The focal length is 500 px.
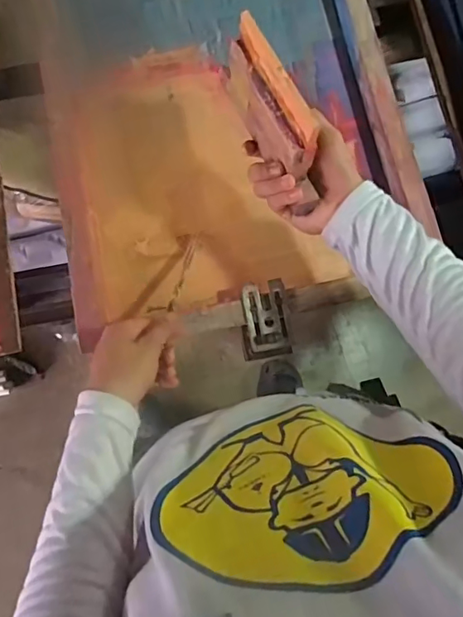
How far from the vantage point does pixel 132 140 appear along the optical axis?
63.5 centimetres

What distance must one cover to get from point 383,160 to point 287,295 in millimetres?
230

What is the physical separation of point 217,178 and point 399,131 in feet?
0.785

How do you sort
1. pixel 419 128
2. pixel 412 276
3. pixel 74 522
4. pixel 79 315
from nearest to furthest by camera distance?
pixel 74 522 < pixel 412 276 < pixel 79 315 < pixel 419 128

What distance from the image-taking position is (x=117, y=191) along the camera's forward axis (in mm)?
633

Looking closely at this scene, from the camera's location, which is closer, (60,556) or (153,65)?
(60,556)

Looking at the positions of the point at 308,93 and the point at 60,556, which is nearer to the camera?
the point at 60,556

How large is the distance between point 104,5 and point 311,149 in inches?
17.35

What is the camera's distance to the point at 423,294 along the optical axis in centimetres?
45.3

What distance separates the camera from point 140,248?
623 mm

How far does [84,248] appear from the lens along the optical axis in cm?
60.9

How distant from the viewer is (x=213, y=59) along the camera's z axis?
0.670 metres

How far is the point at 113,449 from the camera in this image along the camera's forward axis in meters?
0.437

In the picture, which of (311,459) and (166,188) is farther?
(166,188)

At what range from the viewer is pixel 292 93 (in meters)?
0.426

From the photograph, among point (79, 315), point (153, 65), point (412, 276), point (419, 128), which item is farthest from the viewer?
point (419, 128)

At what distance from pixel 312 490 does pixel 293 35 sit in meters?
0.610

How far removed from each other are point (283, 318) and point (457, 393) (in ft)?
0.699

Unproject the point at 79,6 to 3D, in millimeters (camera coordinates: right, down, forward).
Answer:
(-214, -427, 654)

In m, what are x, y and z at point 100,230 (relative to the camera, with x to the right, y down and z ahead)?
(-0.169, -0.102, 0.630)

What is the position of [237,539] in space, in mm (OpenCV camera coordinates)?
(3, 137, 318)

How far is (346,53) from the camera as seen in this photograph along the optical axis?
0.678 metres

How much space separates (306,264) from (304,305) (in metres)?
0.067
